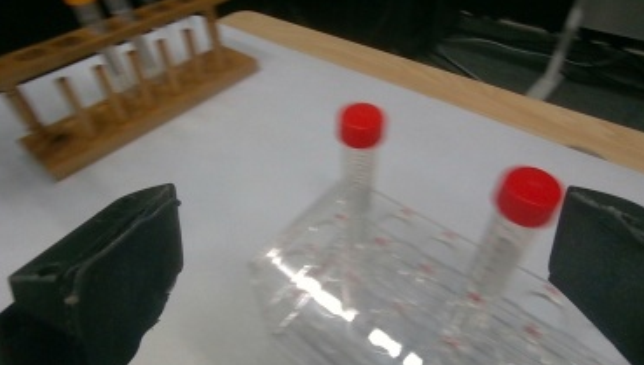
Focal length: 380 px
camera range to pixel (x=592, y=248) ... 7.6 centimeters
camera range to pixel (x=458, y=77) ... 46.2 centimeters
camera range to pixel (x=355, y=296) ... 16.6 centimeters
